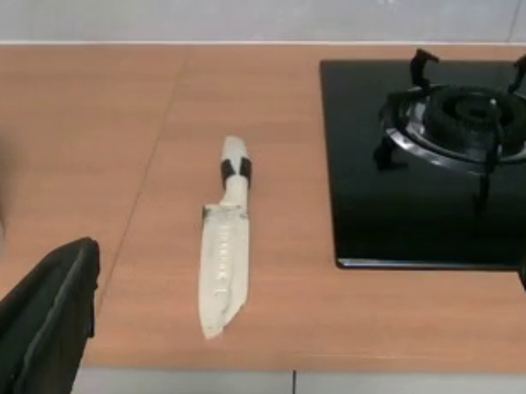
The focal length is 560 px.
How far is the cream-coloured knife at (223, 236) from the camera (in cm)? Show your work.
True size: about 4.2 cm
Endpoints: (200, 236), (248, 238)
Size in the image = sqrt((248 - 200)^2 + (238 - 236)^2) = 48 px
Depth = focal length * true size / size in the image = 560 * 4.2 / 48 = 49.0 cm
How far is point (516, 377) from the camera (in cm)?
41.2
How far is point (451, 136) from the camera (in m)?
0.608
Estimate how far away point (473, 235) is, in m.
0.505
